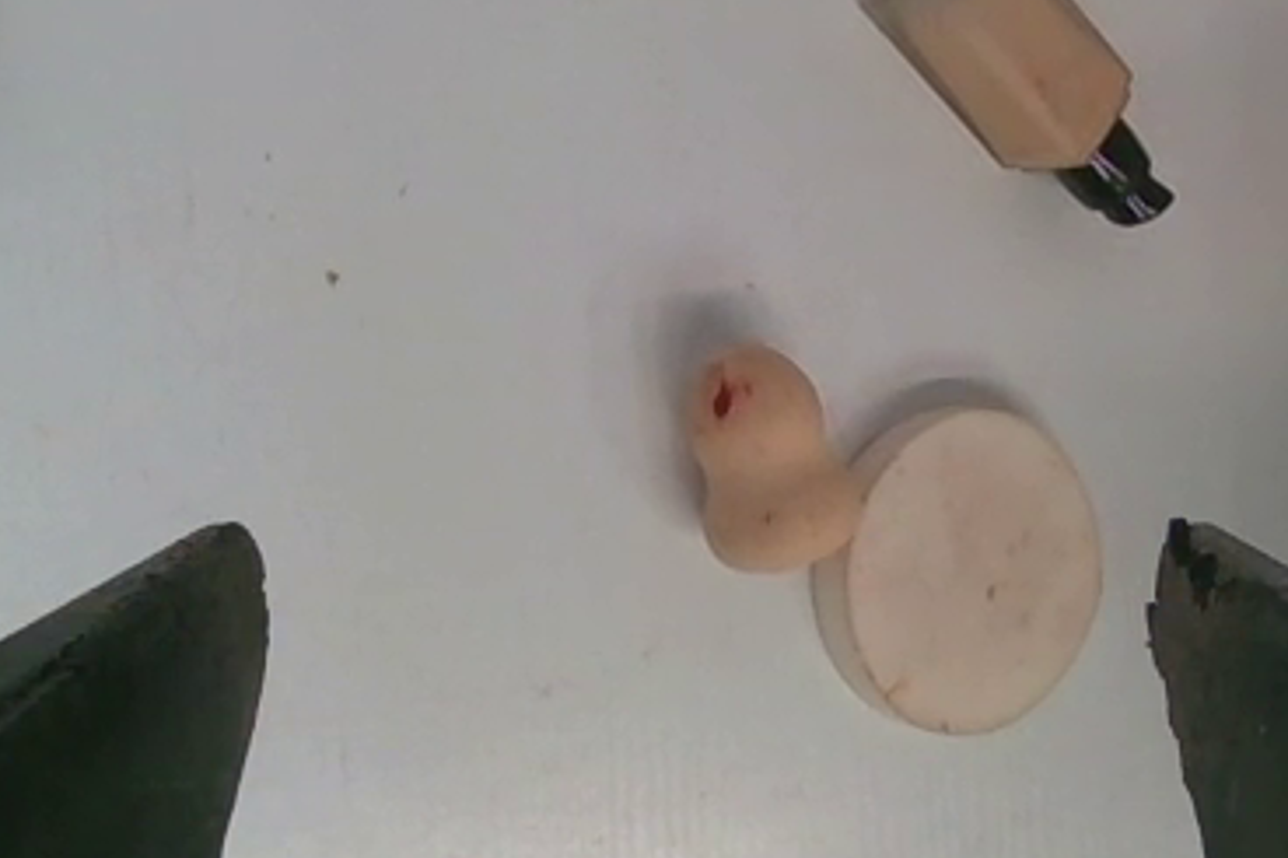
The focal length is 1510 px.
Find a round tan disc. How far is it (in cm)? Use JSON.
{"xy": [967, 579], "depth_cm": 40.2}
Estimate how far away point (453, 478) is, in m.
0.34
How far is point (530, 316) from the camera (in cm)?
35.0
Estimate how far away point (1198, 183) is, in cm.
45.8
